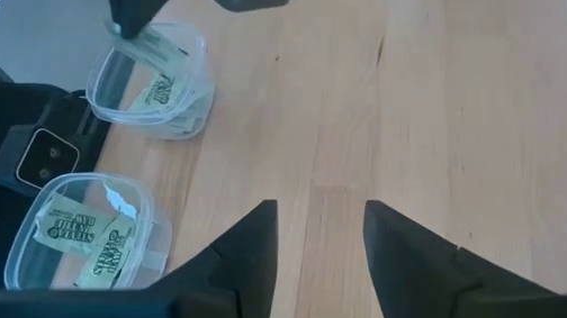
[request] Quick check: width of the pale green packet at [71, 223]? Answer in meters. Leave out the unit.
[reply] 0.044
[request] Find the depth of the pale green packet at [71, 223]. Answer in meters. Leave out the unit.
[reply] 0.243
